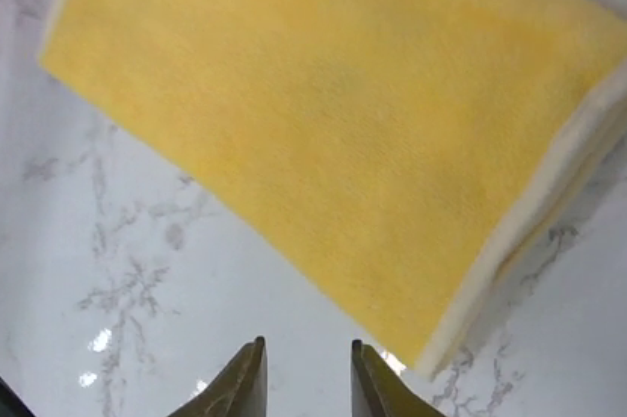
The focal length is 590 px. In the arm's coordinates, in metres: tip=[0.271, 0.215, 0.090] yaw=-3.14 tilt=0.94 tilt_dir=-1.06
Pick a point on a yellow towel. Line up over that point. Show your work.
Yellow towel: pixel (389, 92)
Going straight down, the gripper lands at: (410, 323)
Error right in the picture ~ -0.008 m
Error up in the picture ~ 0.077 m
Picture right, in the arm's axes = (cos(yaw), sin(yaw)) = (cos(-3.14), sin(-3.14)) = (-1.000, -0.002)
Picture up, in the arm's axes = (-sin(yaw), cos(yaw)) = (0.002, -1.000)
Move = error right * picture right + error up * picture up = -0.008 * (-1.000, -0.002) + 0.077 * (0.002, -1.000) = (0.008, -0.077) m
New position = tip + move = (0.271, 0.215) + (0.008, -0.077) = (0.279, 0.138) m
Distance to move = sqrt(0.008**2 + (-0.077)**2) = 0.077 m
Lined up before the move (within 0.02 m)? 0.077 >= 0.02, so no
